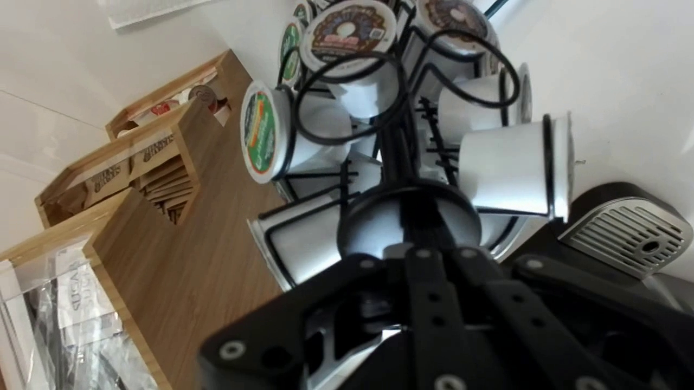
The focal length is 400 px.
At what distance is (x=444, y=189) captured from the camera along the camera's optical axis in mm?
163

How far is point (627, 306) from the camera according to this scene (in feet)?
0.332

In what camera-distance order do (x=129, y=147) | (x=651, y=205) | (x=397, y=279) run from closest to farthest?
1. (x=397, y=279)
2. (x=129, y=147)
3. (x=651, y=205)

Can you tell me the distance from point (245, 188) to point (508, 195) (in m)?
0.258

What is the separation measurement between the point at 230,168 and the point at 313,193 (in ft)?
0.602

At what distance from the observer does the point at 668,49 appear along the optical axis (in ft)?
1.526

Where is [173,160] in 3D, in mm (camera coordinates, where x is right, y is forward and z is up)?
(-149, 337, 31)

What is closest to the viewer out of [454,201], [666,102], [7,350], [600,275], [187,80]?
[454,201]

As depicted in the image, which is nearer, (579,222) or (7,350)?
(7,350)

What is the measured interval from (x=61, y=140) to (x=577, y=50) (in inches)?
25.92

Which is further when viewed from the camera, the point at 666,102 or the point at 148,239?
the point at 666,102

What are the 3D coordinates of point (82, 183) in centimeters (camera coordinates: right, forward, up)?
(-25.4, 37.8, 1.2)

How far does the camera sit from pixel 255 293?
0.326 meters

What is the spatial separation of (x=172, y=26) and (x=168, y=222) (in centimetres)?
28.3

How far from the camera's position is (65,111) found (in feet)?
1.659

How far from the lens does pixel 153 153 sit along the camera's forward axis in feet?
1.135

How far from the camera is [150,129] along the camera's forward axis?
36.3 cm

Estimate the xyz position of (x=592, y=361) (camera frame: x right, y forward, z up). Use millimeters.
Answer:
(46, 75, -31)

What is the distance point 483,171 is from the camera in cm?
17.8

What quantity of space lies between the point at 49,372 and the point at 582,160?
628 mm

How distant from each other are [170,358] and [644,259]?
0.714 m

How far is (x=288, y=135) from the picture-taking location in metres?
0.186

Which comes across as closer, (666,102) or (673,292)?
(666,102)
